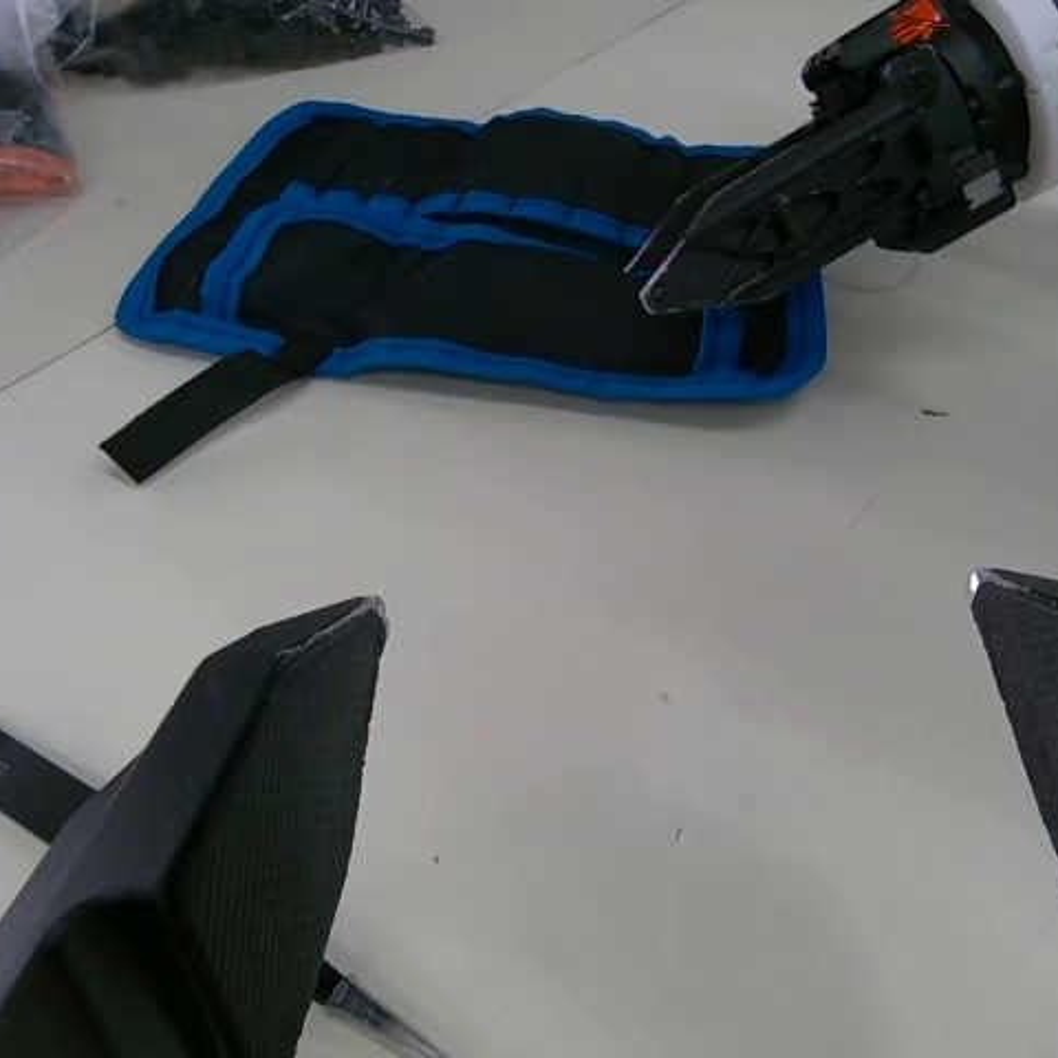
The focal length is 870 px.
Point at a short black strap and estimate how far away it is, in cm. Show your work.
Position in the image: (236, 380)
Edge pixels: (118, 462), (295, 346)
Span in the image = √((295 − 118)² + (462 − 346)²) = 212 px
Real span ≈ 6.1 cm
Distance = focal length × real span ÷ span in the image = 870 × 6.1 ÷ 212 = 25.0 cm
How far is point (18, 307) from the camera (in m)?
0.276
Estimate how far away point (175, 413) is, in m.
0.242
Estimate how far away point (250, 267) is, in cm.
27.9
